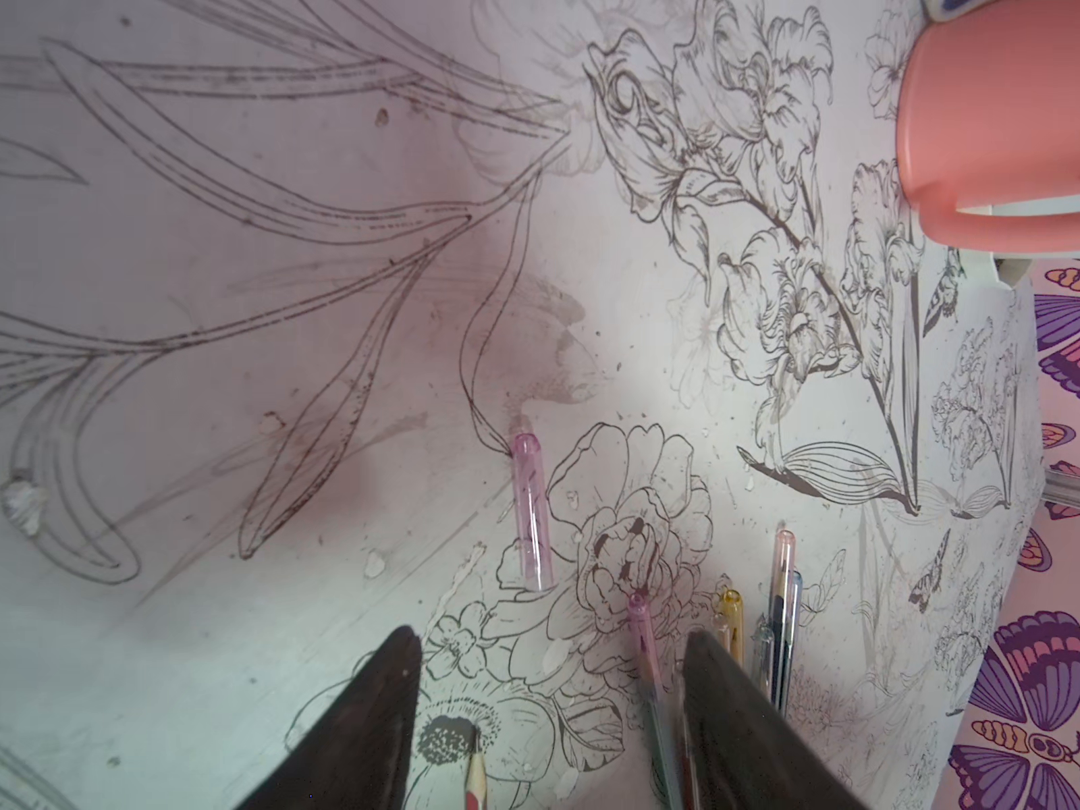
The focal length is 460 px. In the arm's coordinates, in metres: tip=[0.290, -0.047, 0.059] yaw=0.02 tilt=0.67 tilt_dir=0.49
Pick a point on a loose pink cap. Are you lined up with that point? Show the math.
Loose pink cap: pixel (532, 504)
Going straight down, the gripper lands at: (457, 550)
Gap right in the picture ≈ 0.025 m
Gap up in the picture ≈ 0.007 m
Picture right, in the arm's axes = (cos(yaw), sin(yaw)) = (cos(0.02), sin(0.02)) = (1.000, 0.020)
Picture up, in the arm's axes = (-sin(yaw), cos(yaw)) = (-0.020, 1.000)
Move = gap right · picture right + gap up · picture up = 0.025 · (1.000, 0.020) + 0.007 · (-0.020, 1.000) = (0.025, 0.007) m
Target = tip + move = (0.290, -0.047) + (0.025, 0.007) = (0.315, -0.040) m
Length of the move = √(0.025² + 0.007²) = 0.026 m
Lined up (within 0.02 m)? 0.026 ≥ 0.02, so no
